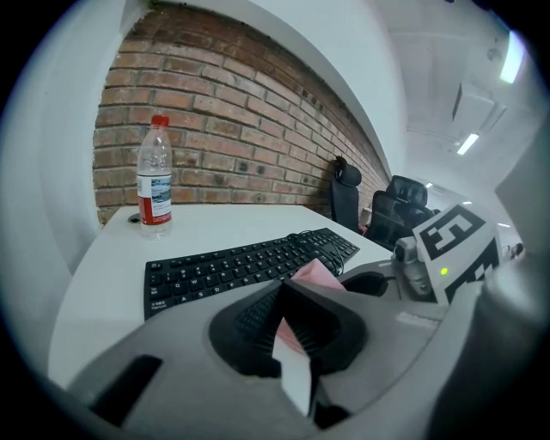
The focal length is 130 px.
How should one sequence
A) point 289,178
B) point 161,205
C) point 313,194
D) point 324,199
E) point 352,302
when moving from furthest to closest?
1. point 324,199
2. point 313,194
3. point 289,178
4. point 161,205
5. point 352,302

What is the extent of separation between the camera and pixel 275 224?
408mm

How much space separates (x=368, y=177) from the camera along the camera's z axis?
135.1 centimetres

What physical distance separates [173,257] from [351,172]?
0.943 metres

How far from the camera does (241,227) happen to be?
13.42 inches

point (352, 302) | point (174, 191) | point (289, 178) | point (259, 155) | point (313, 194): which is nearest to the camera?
point (352, 302)

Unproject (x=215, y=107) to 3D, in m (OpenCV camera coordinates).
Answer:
(-0.203, -0.352, 0.314)

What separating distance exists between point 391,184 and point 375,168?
863mm

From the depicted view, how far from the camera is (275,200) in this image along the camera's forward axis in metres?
0.629

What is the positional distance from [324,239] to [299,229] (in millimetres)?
101

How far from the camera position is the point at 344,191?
0.741 metres

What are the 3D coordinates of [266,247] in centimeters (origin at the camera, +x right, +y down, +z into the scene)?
(-2.3, 5.5, 23.7)

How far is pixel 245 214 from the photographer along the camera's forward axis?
1.414ft

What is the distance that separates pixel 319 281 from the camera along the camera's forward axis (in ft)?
0.415

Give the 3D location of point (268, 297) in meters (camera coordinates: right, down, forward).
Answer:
(-0.007, 0.056, 0.082)

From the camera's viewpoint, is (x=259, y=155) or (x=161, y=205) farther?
(x=259, y=155)

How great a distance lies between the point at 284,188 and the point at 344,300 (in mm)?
604

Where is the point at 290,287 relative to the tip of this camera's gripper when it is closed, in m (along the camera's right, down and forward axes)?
(0.001, 0.001, -0.017)

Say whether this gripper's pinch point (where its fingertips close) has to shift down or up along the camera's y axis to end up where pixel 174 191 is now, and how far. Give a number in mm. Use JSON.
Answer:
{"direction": "up", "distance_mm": 139}

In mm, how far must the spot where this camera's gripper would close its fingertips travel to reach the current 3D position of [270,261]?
96

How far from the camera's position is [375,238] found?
1024 mm

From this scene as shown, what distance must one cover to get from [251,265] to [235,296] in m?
0.111

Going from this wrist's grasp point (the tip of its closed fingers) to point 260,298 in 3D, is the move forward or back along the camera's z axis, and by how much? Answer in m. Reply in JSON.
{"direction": "back", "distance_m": 0.034}

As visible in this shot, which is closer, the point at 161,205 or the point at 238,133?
the point at 161,205

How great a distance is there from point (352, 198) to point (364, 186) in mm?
782

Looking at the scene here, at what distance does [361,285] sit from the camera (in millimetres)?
134

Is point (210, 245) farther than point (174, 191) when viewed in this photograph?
No
